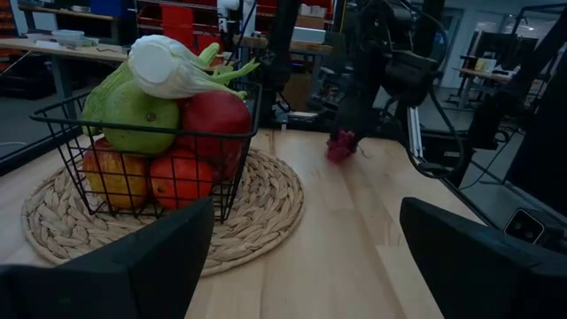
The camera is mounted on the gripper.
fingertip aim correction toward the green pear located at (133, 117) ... Left: 15.9 cm / up: 0.2 cm.
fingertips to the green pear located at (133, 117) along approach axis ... 17.9 cm.
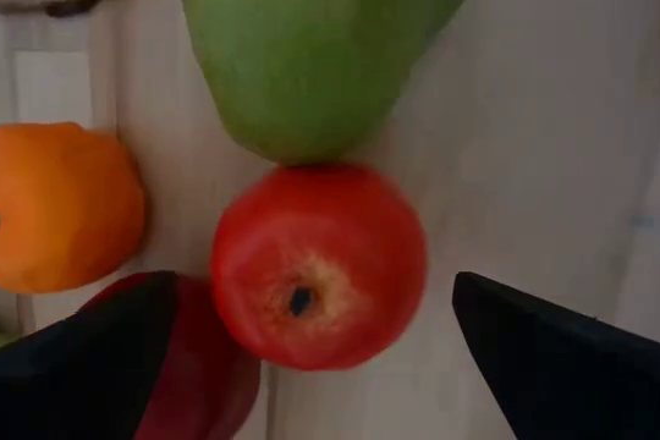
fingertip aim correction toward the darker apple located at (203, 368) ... Left: 3.8 cm / down: 3.6 cm.
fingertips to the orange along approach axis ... 3.2 cm.
